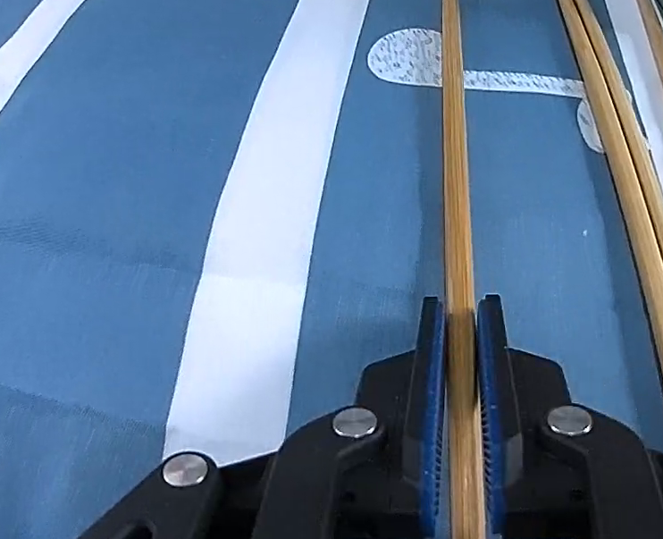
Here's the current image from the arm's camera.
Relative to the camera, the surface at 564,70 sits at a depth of 0.177 meters.
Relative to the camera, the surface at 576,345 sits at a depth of 0.127 meters.
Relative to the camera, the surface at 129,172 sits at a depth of 0.160 meters.
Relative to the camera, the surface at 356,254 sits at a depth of 0.144 meters.
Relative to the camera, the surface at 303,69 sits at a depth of 0.180 meters.
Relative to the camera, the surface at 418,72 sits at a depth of 0.177 meters.
